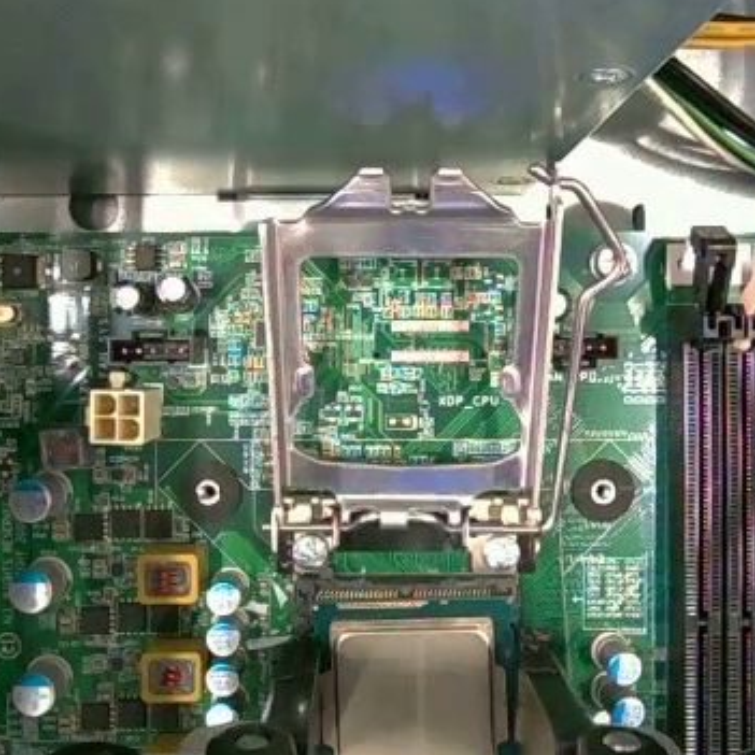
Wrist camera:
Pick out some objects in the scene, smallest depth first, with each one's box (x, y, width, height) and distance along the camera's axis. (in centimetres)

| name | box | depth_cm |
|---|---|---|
| cylindrical capacitor | [204, 611, 43, 47] | 15.4 |
| cylindrical capacitor | [9, 557, 64, 58] | 15.4 |
| cylindrical capacitor | [204, 660, 37, 39] | 15.5 |
| cylindrical capacitor | [204, 568, 46, 49] | 15.6 |
| cylindrical capacitor | [204, 701, 35, 26] | 15.6 |
| cylindrical capacitor | [9, 469, 64, 56] | 15.7 |
| metal CPU socket bracket | [260, 168, 301, 381] | 15.8 |
| cylindrical capacitor | [11, 654, 62, 64] | 15.9 |
| cylindrical capacitor | [112, 282, 45, 32] | 15.9 |
| cylindrical capacitor | [155, 273, 45, 39] | 15.9 |
| cylindrical capacitor | [592, 632, 51, 54] | 16.0 |

